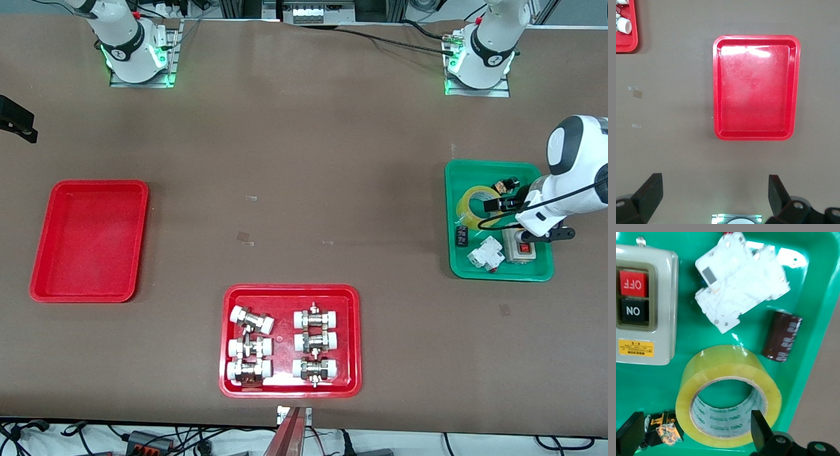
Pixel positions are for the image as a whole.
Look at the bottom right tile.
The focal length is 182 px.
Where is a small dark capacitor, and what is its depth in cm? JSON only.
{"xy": [782, 336], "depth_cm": 18.3}
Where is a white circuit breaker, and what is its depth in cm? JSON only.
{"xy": [740, 287], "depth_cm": 15.6}
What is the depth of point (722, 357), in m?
0.18
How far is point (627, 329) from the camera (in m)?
0.15
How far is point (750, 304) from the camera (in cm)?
16.2
